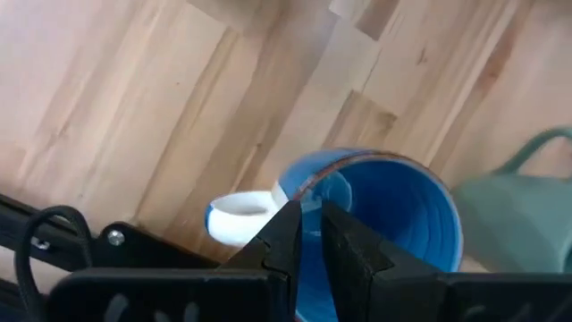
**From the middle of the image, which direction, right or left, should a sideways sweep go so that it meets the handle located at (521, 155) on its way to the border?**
right

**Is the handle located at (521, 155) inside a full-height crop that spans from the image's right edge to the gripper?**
yes

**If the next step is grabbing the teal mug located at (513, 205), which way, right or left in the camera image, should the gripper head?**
right

